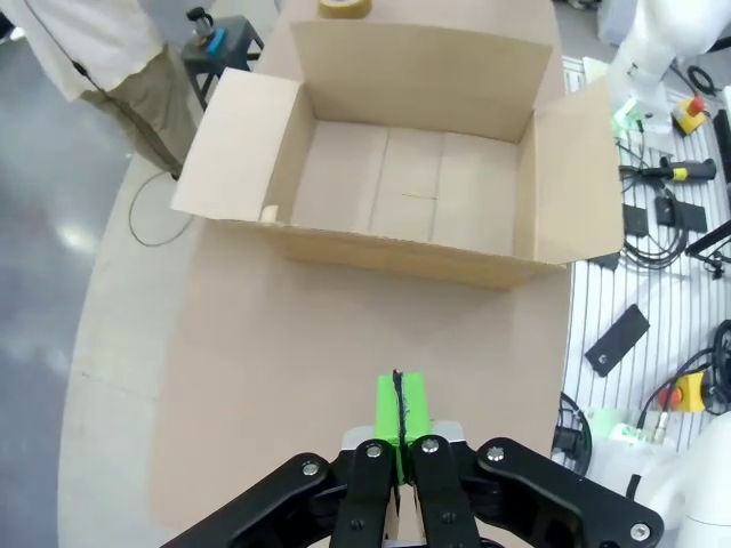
**Question:** what depth is the spot at (395,62) at
Use a full sentence.
**Answer:** Looking through the camera, the spot at (395,62) is about 0.508 m away.

**Question:** If you measured straight from the spot at (55,168) to the spot at (135,290) with a ruler, what would you get? Use a full sentence.
**Answer:** The distance of the spot at (55,168) from the spot at (135,290) is about 1.041 m.

**Question:** Quick one: depth of the spot at (135,290)? Use a full sentence.
**Answer:** In this image, the depth of the spot at (135,290) is roughly 1.567 m.

